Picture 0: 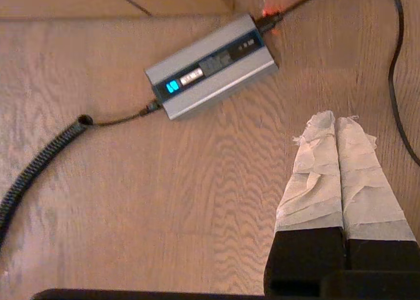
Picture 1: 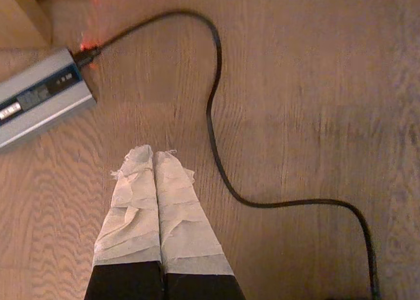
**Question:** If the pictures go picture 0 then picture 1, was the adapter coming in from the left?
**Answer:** no

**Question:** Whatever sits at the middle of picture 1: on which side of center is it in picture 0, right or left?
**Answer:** right

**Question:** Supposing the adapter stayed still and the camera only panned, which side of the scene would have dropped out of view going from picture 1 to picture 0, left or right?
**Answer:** right

